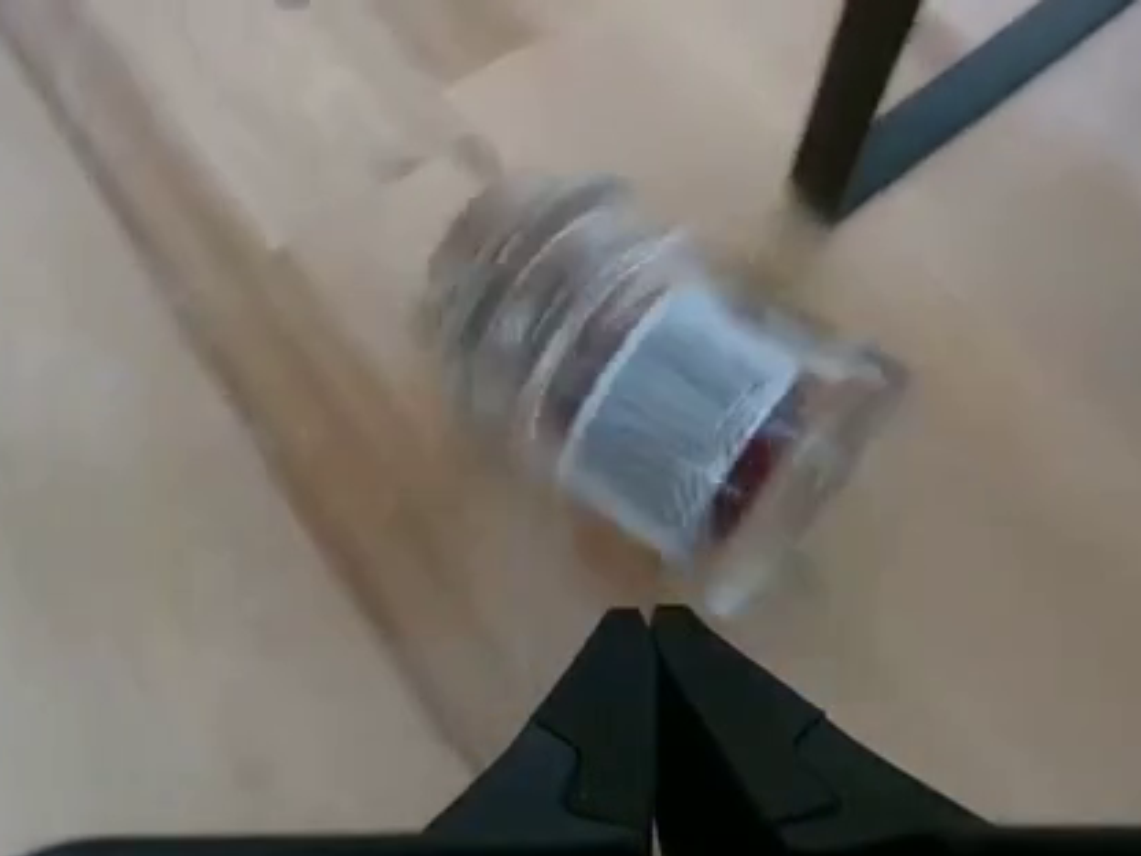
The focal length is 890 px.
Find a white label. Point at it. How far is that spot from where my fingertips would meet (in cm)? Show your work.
Where the fingertips would meet: pixel (651, 649), depth: about 10.9 cm
White label: pixel (698, 379), depth: about 10.4 cm
Ahead = object depth - fingertip depth = 10.4 - 10.9 = -0.5 cm
Right of the fingertips: about 0.5 cm
Down from the fingertips: about -3.2 cm
Distance = sqrt(ahead^2 + right^2 + down^2) = sqrt((-0.5)^2 + 0.5^2 + (-3.2)^2) = 3.3 cm
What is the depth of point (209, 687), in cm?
13.2
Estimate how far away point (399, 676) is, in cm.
13.1
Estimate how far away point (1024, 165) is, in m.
0.158
